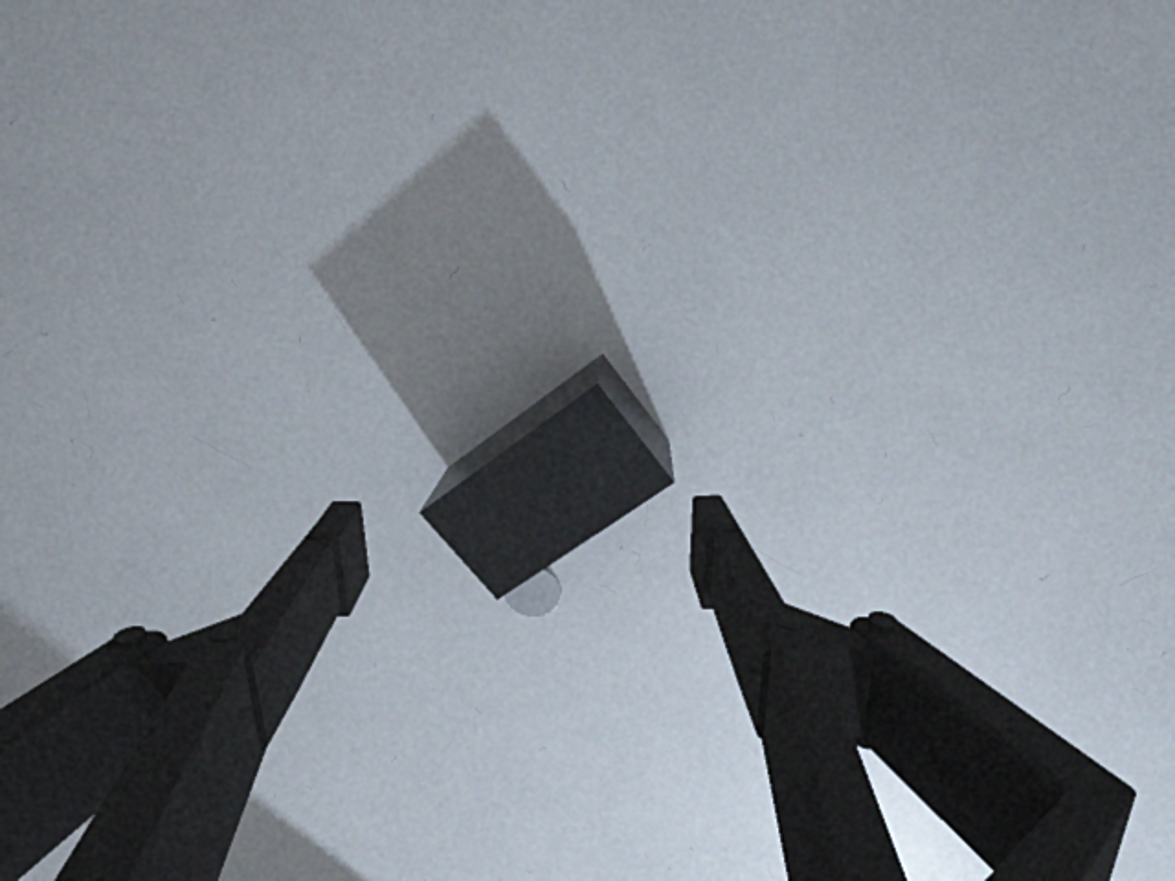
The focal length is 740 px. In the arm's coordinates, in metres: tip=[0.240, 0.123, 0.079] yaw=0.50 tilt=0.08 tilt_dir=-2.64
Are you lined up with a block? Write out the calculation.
Block: at (551, 479)
Spot straight below the gripper: (549, 465)
Gap right in the image ≈ 0.001 m
Gap up in the image ≈ -0.005 m
Image right, in the arm's axes = (cos(yaw), sin(yaw)) = (cos(0.50), sin(0.50)) = (0.878, 0.479)
Image up, in the arm's axes = (-sin(yaw), cos(yaw)) = (-0.479, 0.878)
Move = gap right · image right + gap up · image up = 0.001 · (0.878, 0.479) + (-0.005) · (-0.479, 0.878) = (0.003, -0.004) m
Target = tip + move = (0.240, 0.123) + (0.003, -0.004) = (0.243, 0.119) m
Length of the move = √(0.003² + (-0.004)²) = 0.005 m
Lined up (within 0.02 m)? 0.005 < 0.02, so yes
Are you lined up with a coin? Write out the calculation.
Coin: at (537, 595)
Spot straight below the gripper: (549, 465)
Gap right in the image ≈ -0.010 m
Gap up in the image ≈ -0.066 m
Image right, in the arm's axes = (cos(yaw), sin(yaw)) = (cos(0.50), sin(0.50)) = (0.878, 0.479)
Image up, in the arm's axes = (-sin(yaw), cos(yaw)) = (-0.479, 0.878)
Move = gap right · image right + gap up · image up = -0.010 · (0.878, 0.479) + (-0.066) · (-0.479, 0.878) = (0.023, -0.063) m
Target = tip + move = (0.240, 0.123) + (0.023, -0.063) = (0.263, 0.060) m
Length of the move = √(0.023² + (-0.063)²) = 0.067 m
Lined up (within 0.02 m)? 0.067 ≥ 0.02, so no
